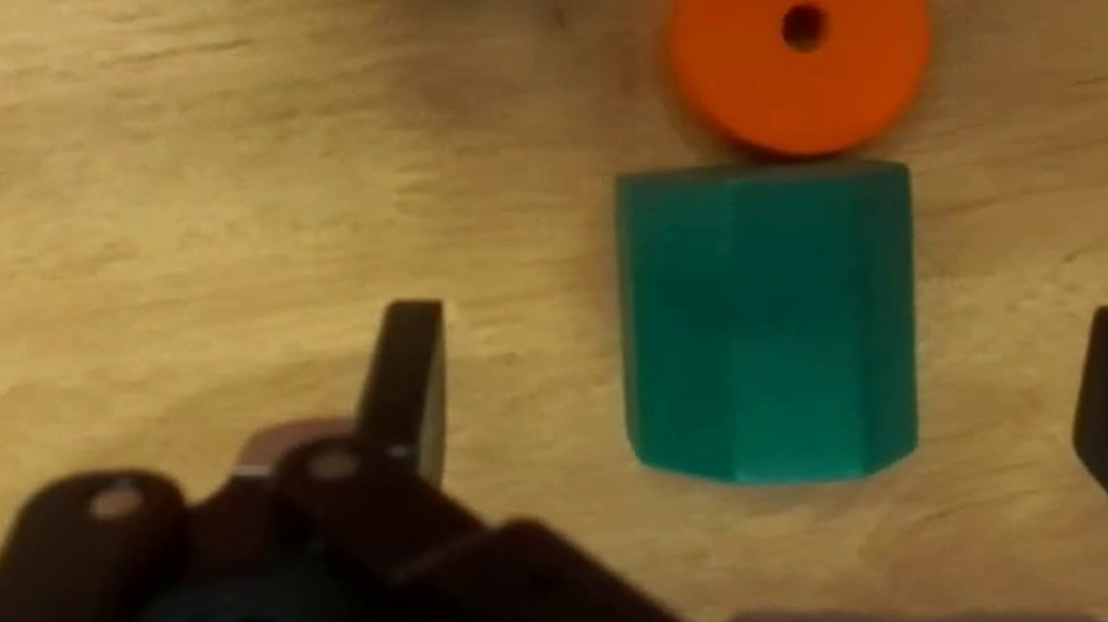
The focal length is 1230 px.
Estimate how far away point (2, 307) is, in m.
0.183
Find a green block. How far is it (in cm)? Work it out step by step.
Position in the image: (763, 248)
Opposite edges: (762, 168), (778, 481)
Size in the image = √((778 − 762)² + (481 − 168)²) = 313 px
True size ≈ 3.9 cm
Depth = focal length × true size ÷ size in the image = 1230 × 3.9 ÷ 313 = 15.3 cm
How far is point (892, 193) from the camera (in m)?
0.155
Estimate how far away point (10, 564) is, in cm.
10.0
